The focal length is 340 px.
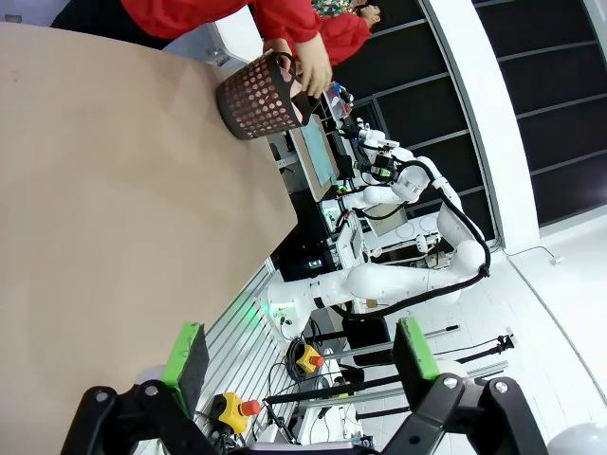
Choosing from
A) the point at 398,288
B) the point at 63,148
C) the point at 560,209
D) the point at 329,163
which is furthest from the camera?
the point at 560,209

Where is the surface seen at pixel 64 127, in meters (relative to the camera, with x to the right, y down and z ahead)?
(-0.343, -0.152, 0.397)

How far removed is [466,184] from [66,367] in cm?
448.5

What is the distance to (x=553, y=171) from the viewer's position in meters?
3.468

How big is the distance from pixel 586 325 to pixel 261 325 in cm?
262.6

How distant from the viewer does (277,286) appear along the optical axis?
1.165 metres

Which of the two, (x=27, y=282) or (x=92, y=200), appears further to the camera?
(x=92, y=200)

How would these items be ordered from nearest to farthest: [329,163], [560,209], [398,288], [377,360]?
[398,288] → [377,360] → [329,163] → [560,209]

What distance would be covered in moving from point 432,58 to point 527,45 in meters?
1.262

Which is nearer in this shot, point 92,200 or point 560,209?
point 92,200

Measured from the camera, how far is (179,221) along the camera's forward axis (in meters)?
0.618

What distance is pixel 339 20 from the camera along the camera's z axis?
96.04 inches

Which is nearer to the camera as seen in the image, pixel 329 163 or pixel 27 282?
pixel 27 282

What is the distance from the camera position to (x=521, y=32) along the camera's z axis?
3055mm

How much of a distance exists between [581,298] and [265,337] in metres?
2.888

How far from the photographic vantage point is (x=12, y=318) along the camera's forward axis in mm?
270

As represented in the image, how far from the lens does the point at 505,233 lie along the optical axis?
3.785m

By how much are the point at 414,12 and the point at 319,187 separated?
310.9 cm

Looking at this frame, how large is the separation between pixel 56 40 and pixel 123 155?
0.788 ft

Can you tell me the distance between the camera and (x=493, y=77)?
3.325 m

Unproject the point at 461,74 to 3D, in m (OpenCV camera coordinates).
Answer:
(1.847, -1.848, 3.433)

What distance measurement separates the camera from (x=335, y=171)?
278.1 centimetres

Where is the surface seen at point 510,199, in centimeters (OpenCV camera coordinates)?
(254.1, -40.7, 367.6)
